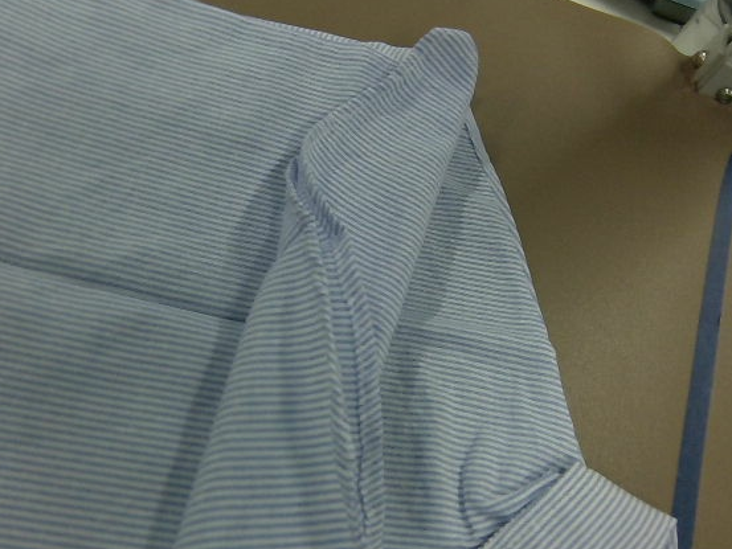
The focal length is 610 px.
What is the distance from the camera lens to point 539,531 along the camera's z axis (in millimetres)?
210

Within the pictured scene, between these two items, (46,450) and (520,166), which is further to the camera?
(520,166)

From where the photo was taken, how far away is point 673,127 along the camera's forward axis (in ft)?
1.06

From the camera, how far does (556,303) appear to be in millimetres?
257

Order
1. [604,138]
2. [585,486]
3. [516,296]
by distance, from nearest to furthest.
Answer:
1. [585,486]
2. [516,296]
3. [604,138]

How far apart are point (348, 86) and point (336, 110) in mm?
21

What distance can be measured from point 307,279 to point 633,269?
15.1 cm

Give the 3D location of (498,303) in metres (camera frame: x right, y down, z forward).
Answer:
(0.054, 0.012, 0.249)

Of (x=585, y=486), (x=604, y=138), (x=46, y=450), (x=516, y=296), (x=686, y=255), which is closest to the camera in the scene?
(x=46, y=450)

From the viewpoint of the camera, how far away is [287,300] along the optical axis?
0.21m

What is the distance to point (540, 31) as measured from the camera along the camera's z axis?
0.34m

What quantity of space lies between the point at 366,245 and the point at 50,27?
0.512ft

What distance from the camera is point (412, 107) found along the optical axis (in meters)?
0.27

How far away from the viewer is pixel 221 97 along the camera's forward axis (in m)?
0.27

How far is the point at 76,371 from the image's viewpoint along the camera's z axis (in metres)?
0.20

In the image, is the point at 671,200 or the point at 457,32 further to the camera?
the point at 671,200

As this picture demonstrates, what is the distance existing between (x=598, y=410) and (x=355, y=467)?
4.12 inches

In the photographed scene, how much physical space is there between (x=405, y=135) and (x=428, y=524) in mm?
154

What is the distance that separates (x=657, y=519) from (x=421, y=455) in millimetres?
89

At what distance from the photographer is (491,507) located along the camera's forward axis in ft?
0.69

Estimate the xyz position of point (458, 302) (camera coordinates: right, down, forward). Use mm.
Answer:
(37, 11, 246)

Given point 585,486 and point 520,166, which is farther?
point 520,166

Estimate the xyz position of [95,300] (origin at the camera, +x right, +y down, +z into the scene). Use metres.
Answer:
(-0.093, 0.009, 0.211)
